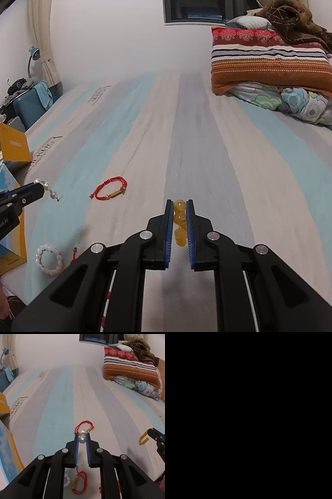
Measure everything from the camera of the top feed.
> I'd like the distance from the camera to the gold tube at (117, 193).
Roughly 29.6 cm.
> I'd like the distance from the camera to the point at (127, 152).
Roughly 40.8 cm.
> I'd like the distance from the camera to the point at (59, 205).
Roughly 28.9 cm.
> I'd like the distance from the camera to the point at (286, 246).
Roughly 17.5 cm.
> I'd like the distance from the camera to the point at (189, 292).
Roughly 16.2 cm.
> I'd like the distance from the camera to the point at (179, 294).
Roughly 16.1 cm.
